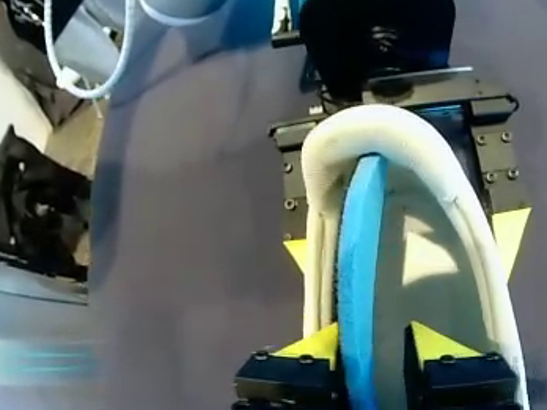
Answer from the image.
<question>depth from camera for the surface at [536, 321]</question>
<answer>about 13.2 cm</answer>
<question>By how much does the camera's distance to the surface at [264, 324] exceed its distance to the surface at [445, 87]?</question>
<answer>about 7.1 cm</answer>
<question>is the surface at [186, 363] nearer to camera compared to the surface at [500, 195]</question>
<answer>no</answer>
<question>In this picture, how far from the camera is the surface at [209, 2]?</question>
<answer>about 25.6 cm</answer>
<question>how far away is the surface at [186, 363] from the surface at [445, 87]</question>
<answer>about 25.8 cm</answer>
<question>Distance of the surface at [208, 242] from camera < 10 cm?</question>
<answer>no</answer>
